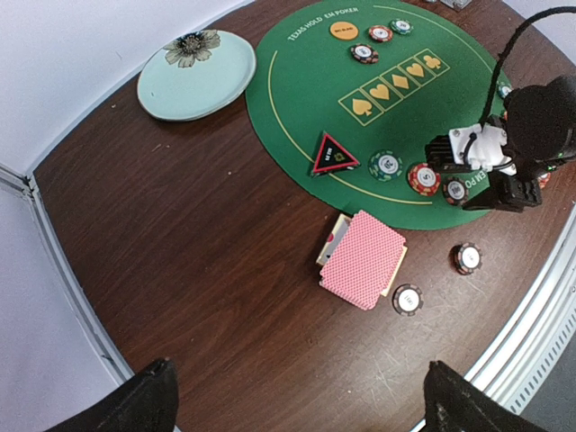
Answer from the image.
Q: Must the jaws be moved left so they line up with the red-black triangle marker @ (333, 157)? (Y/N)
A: N
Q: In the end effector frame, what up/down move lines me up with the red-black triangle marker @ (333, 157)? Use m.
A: The red-black triangle marker @ (333, 157) is 0.008 meters up.
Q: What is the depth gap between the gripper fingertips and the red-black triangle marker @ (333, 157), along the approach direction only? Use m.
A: It's 0.322 meters.
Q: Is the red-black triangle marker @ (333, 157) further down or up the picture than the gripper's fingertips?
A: The red-black triangle marker @ (333, 157) is further up in the picture.
